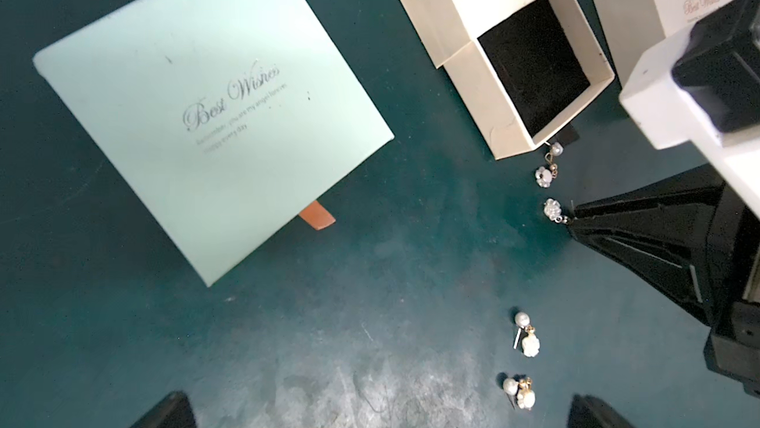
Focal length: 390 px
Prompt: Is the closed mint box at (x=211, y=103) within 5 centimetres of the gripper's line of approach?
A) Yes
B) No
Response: B) No

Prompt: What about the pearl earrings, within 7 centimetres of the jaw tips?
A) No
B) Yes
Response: A) No

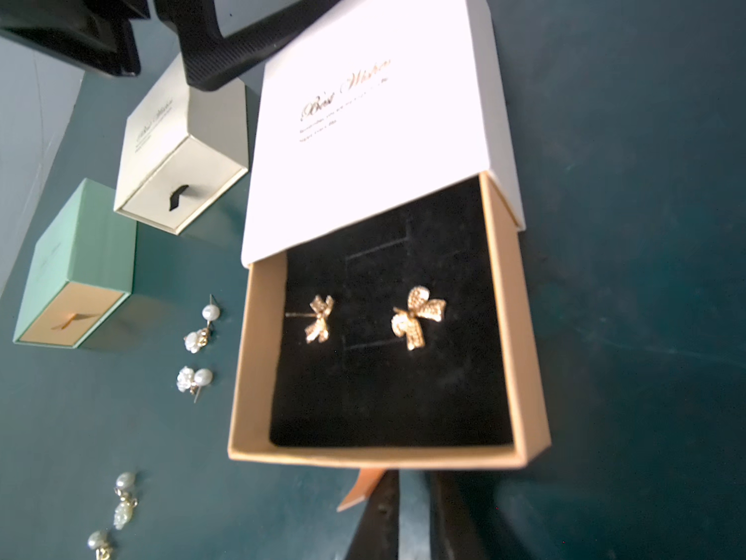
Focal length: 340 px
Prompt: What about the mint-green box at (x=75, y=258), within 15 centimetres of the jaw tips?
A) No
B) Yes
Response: A) No

